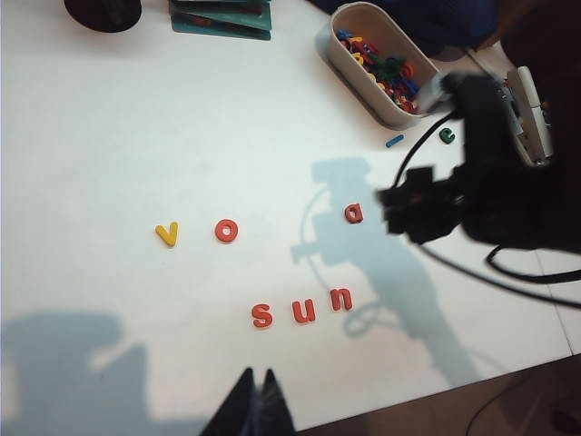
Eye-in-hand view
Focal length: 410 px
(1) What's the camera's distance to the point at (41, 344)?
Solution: 35.5 centimeters
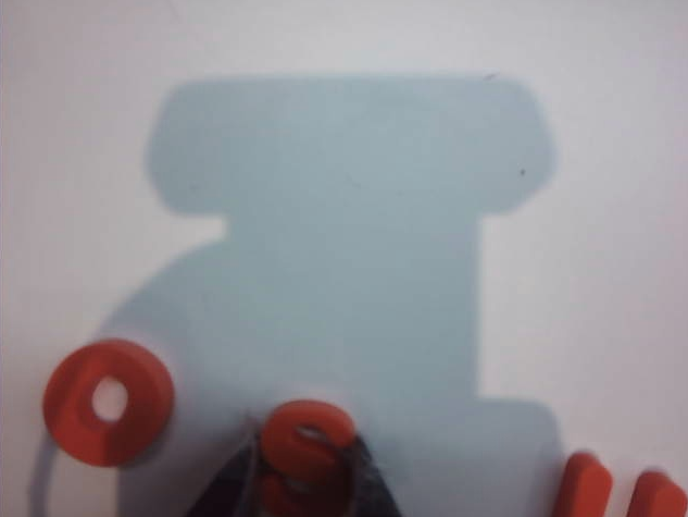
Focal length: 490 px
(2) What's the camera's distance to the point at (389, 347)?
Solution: 9.4 centimeters
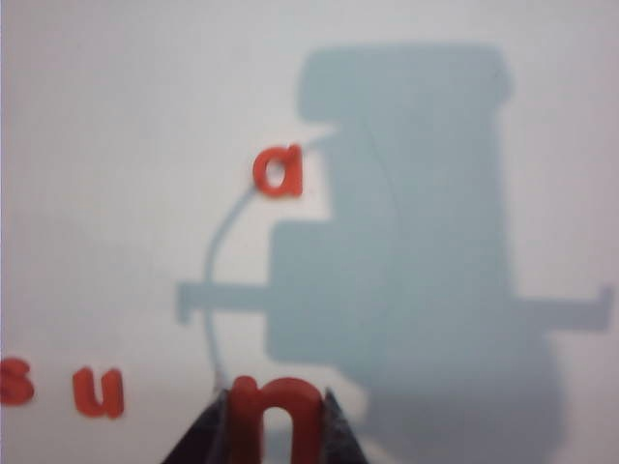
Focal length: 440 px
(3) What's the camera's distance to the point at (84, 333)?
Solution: 21.3 centimeters
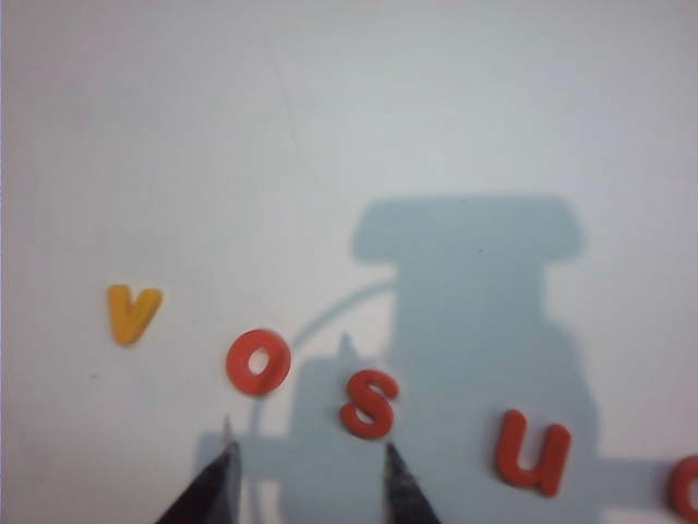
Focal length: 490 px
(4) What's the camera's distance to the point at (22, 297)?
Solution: 21.9 centimeters
